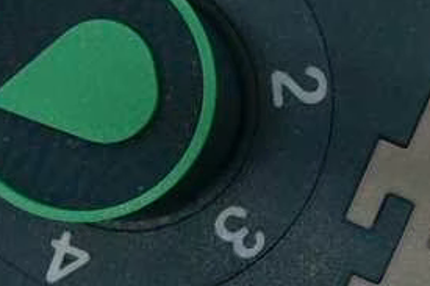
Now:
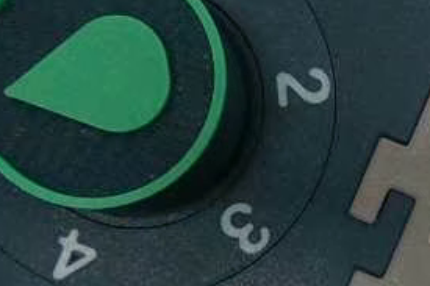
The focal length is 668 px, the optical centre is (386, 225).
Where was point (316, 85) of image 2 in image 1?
moved
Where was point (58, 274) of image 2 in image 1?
moved
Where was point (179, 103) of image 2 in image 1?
moved
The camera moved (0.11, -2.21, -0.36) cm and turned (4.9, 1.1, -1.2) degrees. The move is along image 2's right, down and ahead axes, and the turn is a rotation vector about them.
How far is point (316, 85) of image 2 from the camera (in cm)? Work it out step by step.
Same point in image 1: it moved, so can't triangulate
Estimated depth ≈ 11.3 cm
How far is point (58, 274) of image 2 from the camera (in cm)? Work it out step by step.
Same point in image 1: it moved, so can't triangulate
Estimated depth ≈ 11.4 cm
